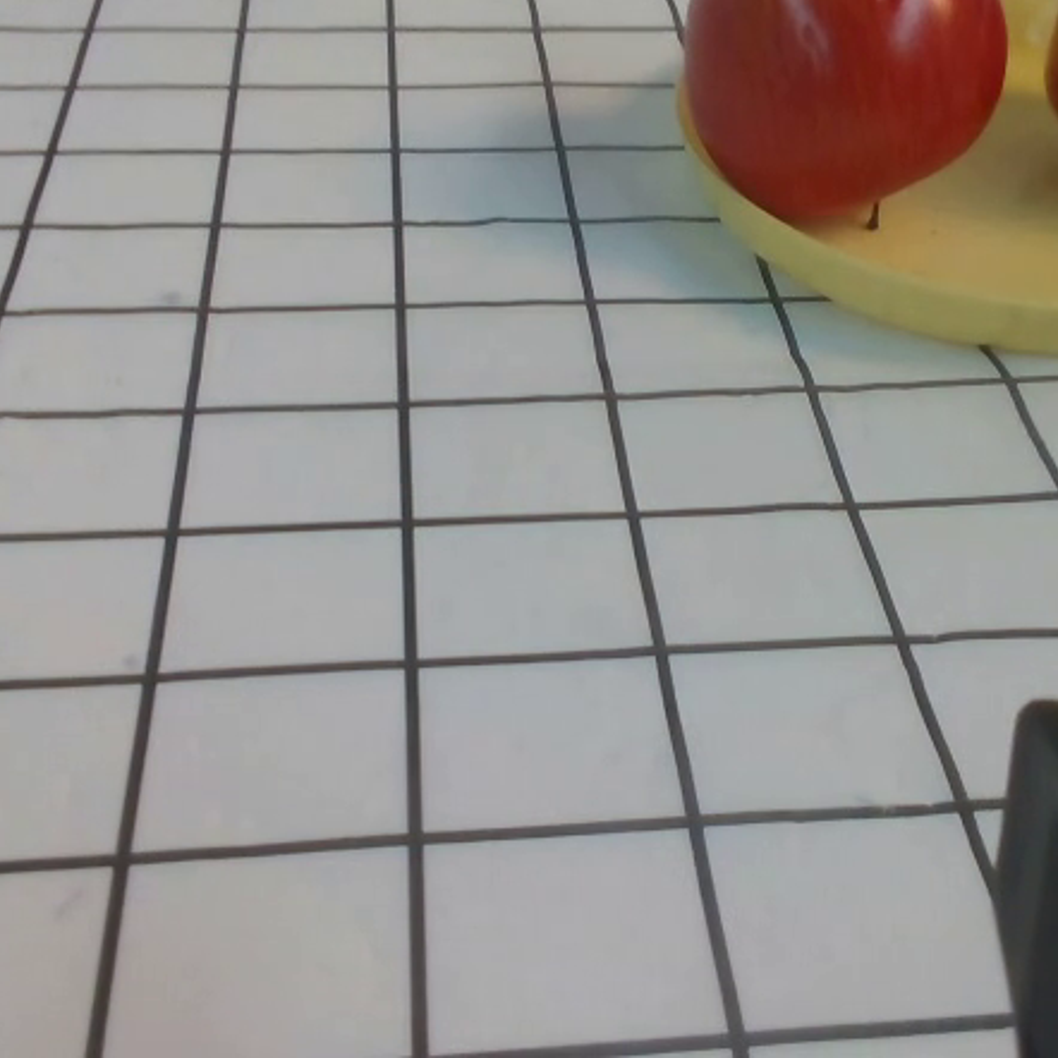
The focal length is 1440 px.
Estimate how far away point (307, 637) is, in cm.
27.8
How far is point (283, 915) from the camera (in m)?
0.234
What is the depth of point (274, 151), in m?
0.413
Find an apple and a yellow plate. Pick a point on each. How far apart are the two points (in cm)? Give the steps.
Apple: at (848, 46), depth ≈ 33.8 cm
Yellow plate: at (1023, 250), depth ≈ 38.4 cm
Offset across the image ≈ 6.8 cm
Depth offset = 38.4 - 33.8 = 4.6 cm
Total distance = sqrt(offset across the image^2 + depth offset^2) = sqrt(6.8^2 + 4.6^2) = 8.2 cm
